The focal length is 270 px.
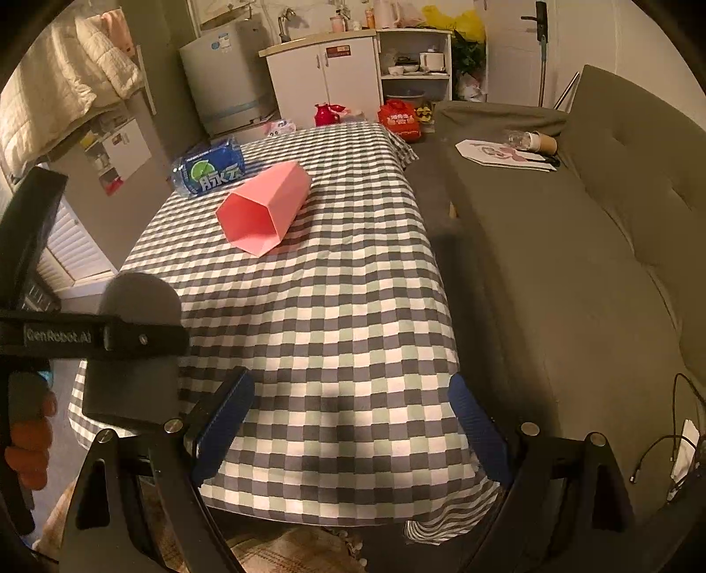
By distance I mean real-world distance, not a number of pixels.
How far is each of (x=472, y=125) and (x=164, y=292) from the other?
1.039 metres

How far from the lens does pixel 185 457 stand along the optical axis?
0.057m

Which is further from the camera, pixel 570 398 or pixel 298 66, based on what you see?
pixel 298 66

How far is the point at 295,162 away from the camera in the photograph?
26.0 centimetres

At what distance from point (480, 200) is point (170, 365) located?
0.691 m

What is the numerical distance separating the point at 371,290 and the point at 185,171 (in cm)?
34.1

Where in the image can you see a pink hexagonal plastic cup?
(265,207)

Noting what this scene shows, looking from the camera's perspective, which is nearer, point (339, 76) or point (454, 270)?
point (454, 270)

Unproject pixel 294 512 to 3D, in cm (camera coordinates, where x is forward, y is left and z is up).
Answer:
(11.5, 3.3, -12.3)

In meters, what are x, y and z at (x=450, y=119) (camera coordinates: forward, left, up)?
(0.778, -0.349, 0.629)

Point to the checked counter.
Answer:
(353, 318)

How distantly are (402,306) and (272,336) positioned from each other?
0.095 metres

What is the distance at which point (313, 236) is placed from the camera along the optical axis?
0.815 ft

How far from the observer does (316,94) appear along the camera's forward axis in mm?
1439

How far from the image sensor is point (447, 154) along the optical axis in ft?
2.543

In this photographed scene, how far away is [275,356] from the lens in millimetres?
179

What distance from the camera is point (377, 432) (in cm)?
14.0

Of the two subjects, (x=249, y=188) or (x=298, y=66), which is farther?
(x=298, y=66)

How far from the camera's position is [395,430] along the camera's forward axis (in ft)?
0.452
